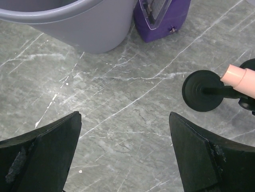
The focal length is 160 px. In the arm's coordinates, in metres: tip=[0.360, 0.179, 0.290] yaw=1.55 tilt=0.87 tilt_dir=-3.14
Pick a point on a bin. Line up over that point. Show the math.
Bin: at (79, 20)
Going straight down, the gripper lands at: (132, 101)
Error right in the picture: about -0.055 m
Error up in the picture: about 0.105 m
Picture right, in the arm's axes = (cos(yaw), sin(yaw)) = (cos(1.55), sin(1.55)) = (0.021, 1.000)
Picture up, in the arm's axes = (-sin(yaw), cos(yaw)) = (-1.000, 0.021)
Move = error right * picture right + error up * picture up = -0.055 * (0.021, 1.000) + 0.105 * (-1.000, 0.021) = (-0.106, -0.053) m
Target = tip + move = (0.360, 0.179) + (-0.106, -0.053) = (0.254, 0.126) m
Length of the move = sqrt((-0.106)^2 + (-0.053)^2) = 0.119 m
Lined up before the move (within 0.02 m)? 0.119 >= 0.02, so no
